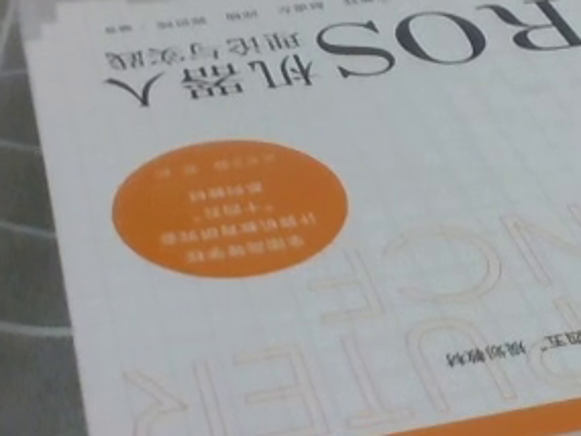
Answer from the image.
The actual distance between the spot at pixel (455, 68) and the spot at pixel (194, 174) is close to 0.080 metres.
The Euclidean distance from the spot at pixel (284, 261) to the spot at pixel (72, 243) measures 0.045 metres.
The range from the camera to the spot at pixel (455, 174) is 0.282 metres.
From the viewpoint of this photo, the spot at pixel (455, 68) is 0.320 metres away.
The estimated depth of the spot at pixel (380, 274) from the camera is 0.254 metres.
